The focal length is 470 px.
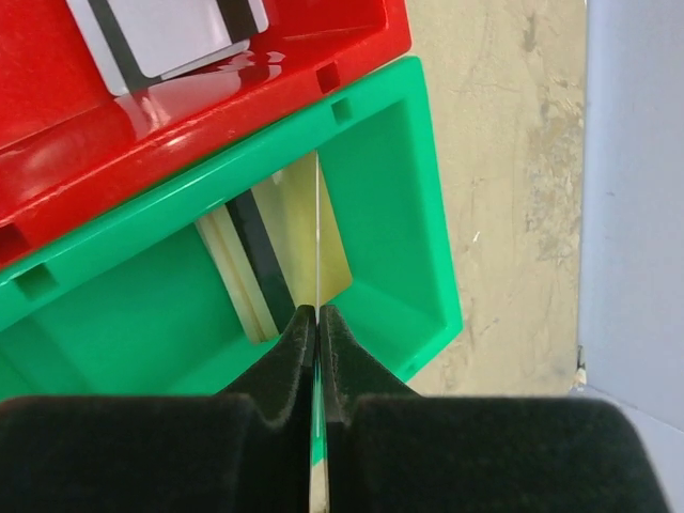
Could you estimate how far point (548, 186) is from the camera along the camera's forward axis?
0.376 meters

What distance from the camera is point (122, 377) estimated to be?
0.192 meters

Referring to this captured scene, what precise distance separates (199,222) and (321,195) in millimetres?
56

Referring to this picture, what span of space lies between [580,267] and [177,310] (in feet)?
1.349

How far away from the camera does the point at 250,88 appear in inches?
4.64

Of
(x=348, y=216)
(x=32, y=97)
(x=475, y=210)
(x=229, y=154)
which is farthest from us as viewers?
(x=475, y=210)

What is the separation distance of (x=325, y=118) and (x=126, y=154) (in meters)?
0.054

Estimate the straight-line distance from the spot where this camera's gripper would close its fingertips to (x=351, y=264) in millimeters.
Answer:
86

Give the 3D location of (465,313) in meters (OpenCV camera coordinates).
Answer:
(0.093, 0.043, 0.354)

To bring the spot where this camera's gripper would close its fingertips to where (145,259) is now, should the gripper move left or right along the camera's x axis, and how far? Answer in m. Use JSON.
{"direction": "left", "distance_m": 0.071}

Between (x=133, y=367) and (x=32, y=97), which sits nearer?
(x=32, y=97)

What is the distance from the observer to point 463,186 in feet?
1.010

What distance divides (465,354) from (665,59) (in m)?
0.262

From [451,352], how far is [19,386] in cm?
28.2

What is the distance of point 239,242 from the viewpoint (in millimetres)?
192

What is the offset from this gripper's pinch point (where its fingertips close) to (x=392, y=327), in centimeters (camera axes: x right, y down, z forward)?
(3.1, 1.4, 5.9)

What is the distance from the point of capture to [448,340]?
203 millimetres

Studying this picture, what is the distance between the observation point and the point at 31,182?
10.3cm

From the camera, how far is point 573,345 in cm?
50.5

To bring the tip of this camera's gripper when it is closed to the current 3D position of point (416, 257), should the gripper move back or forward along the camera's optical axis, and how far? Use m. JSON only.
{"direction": "forward", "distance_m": 0.041}

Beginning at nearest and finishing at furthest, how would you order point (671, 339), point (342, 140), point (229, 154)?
point (229, 154), point (342, 140), point (671, 339)

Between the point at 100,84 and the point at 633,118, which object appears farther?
the point at 633,118

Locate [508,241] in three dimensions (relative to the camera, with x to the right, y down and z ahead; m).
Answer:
(0.127, -0.012, 0.361)

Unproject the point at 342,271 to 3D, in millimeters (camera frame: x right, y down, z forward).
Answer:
(0, 8, 233)

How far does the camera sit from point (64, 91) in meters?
0.153

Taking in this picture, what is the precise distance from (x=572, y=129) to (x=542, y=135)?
4.3 cm

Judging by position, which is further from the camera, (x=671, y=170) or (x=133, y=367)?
(x=671, y=170)
